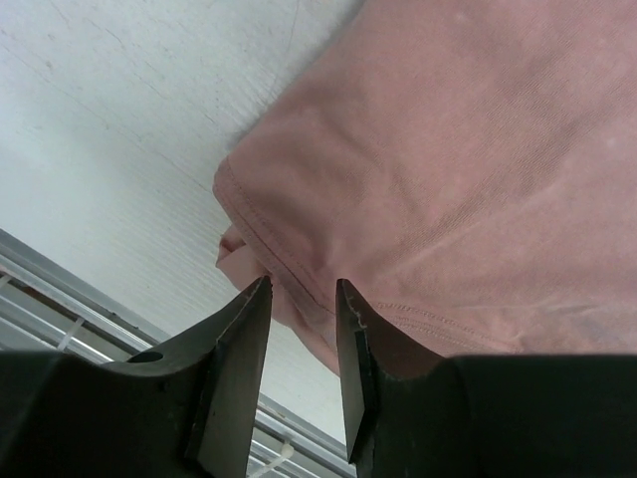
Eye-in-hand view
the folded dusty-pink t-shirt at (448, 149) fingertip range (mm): 73
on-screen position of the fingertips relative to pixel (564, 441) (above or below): above
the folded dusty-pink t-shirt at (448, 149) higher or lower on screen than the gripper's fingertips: higher
